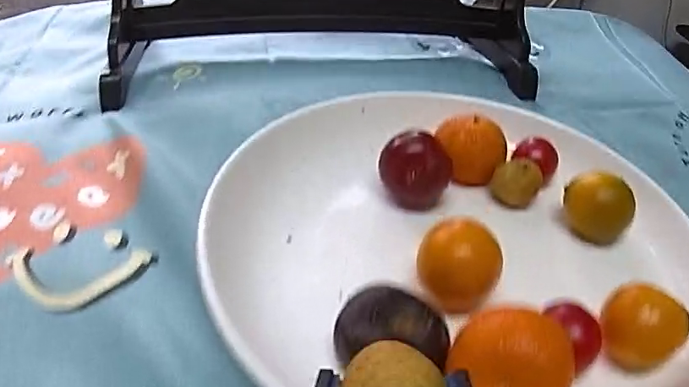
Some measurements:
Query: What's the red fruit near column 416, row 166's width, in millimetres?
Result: 37 millimetres wide.
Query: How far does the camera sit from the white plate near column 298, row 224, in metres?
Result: About 0.260 metres.
